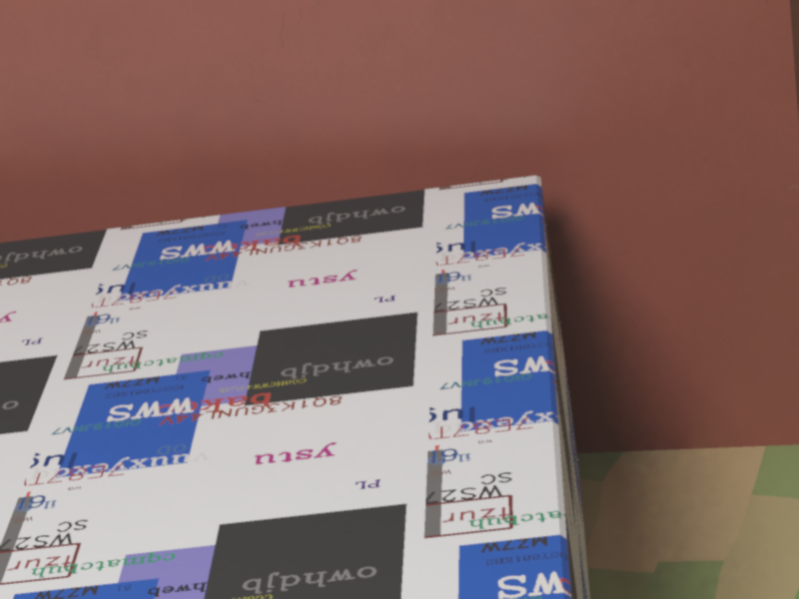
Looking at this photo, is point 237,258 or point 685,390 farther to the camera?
point 685,390

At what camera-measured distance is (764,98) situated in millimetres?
391

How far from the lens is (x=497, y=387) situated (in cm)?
32.1

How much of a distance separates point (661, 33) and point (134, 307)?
0.11 m

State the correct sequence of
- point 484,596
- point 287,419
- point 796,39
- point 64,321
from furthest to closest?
point 796,39, point 64,321, point 287,419, point 484,596

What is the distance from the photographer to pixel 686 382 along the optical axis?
0.42 m

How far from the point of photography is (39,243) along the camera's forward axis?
0.40m

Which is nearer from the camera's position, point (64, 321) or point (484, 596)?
point (484, 596)

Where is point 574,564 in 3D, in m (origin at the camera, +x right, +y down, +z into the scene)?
(0.025, 0.038, 0.306)

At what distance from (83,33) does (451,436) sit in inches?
5.55

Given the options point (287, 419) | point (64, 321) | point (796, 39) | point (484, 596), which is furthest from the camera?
point (796, 39)

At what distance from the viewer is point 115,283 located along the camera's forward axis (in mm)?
378

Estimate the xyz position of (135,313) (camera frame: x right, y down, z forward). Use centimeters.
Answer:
(-4.6, 0.2, 36.5)

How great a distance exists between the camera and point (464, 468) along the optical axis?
300 mm

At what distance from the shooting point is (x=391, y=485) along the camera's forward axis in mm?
299

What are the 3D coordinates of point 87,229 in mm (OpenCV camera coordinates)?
(-63, -14, 428)

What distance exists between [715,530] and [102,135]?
0.466ft

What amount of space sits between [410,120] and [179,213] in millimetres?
52

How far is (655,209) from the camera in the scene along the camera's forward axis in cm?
40.4

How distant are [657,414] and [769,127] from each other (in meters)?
0.07

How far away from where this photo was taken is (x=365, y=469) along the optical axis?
304mm

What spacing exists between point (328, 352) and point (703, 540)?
9.5cm
